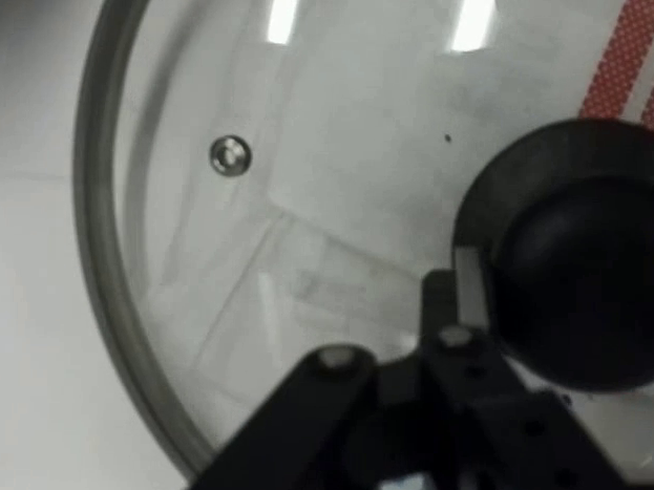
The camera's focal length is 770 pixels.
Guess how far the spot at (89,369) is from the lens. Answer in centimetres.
25.1
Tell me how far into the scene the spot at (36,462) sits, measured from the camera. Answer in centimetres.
25.8
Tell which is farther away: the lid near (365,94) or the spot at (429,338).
lid near (365,94)
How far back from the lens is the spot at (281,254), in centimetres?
22.3
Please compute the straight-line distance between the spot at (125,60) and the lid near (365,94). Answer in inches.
2.5
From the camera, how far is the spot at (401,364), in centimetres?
12.7
